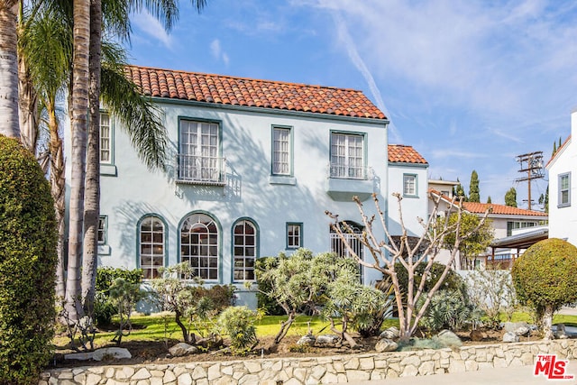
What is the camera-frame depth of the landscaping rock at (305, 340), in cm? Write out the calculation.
Edge pixels: (297, 340), (315, 340)
True span parallel to the image plane ≈ 36.0 cm
Apparent span = 315 - 297 = 18 px
Focal length ≈ 530 px
Depth = focal length * true span / apparent span = 530 * 36.0 / 18 = 1060.0 cm
